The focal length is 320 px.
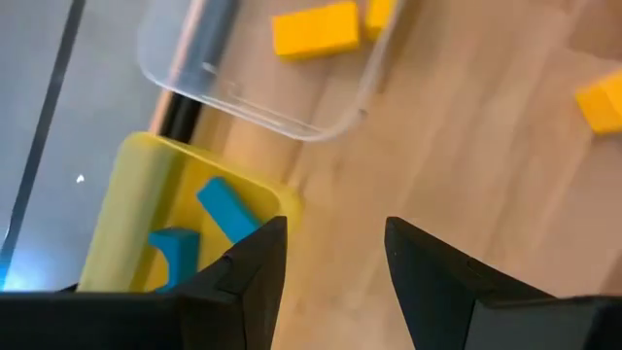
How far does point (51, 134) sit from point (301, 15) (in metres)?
1.693

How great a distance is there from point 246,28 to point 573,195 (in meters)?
0.266

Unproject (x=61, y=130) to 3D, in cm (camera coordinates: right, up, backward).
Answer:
(-113.9, 21.4, -141.1)

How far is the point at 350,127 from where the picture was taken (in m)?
0.238

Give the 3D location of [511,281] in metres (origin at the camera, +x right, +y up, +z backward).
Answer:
(0.041, -0.021, -0.065)

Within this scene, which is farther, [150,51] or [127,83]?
[127,83]

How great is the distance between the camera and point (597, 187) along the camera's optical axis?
0.199 metres

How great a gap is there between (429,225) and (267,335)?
176mm

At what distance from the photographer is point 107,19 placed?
133.5 centimetres

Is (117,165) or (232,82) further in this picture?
(232,82)

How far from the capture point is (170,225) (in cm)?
27.8

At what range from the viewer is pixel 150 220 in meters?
0.263

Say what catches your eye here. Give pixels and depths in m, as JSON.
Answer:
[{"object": "yellow bin", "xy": [136, 214], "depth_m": 0.245}]

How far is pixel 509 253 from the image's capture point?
0.213 meters

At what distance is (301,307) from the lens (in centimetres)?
25.1

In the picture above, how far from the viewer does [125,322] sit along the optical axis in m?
0.035

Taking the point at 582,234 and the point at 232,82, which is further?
the point at 232,82

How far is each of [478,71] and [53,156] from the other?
5.834ft
